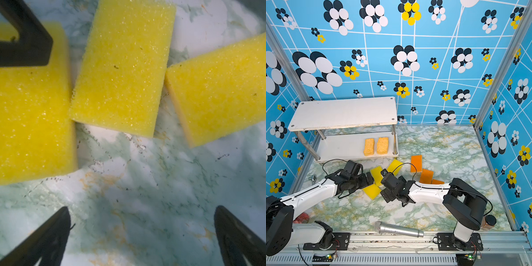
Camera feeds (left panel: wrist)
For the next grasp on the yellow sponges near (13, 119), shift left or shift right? The answer is left.
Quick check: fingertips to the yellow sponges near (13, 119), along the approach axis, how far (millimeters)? 40 mm forward.
